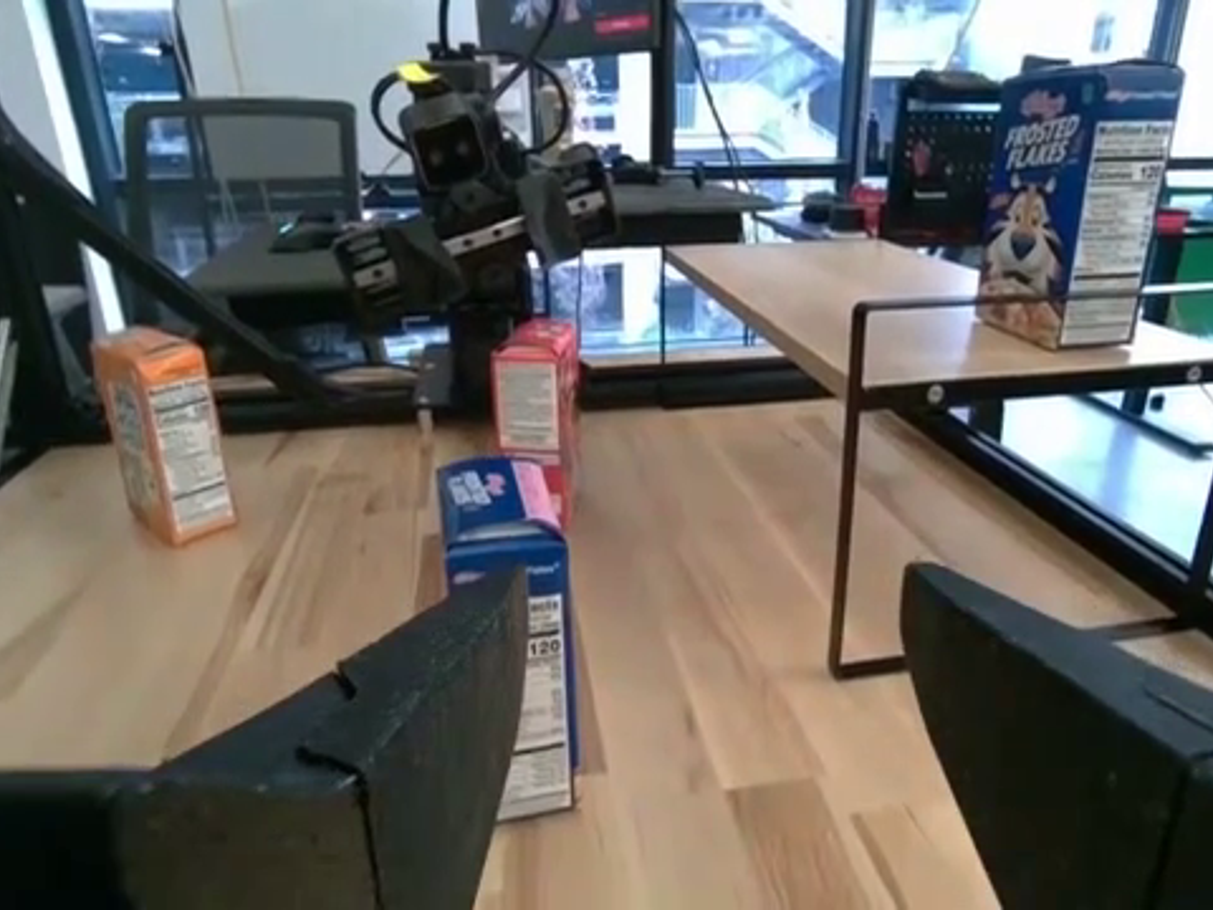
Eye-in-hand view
In terms of width, is the blue cereal box at column 1090, row 115 smaller than 12 centimeters?
yes
Is the orange box at column 152, row 375 positioned on the right or on the left of the blue cereal box at column 1090, row 115, as seen in the image?
left
In screen terms, is the orange box at column 152, row 375 up or down from the blue cereal box at column 1090, row 115?
down
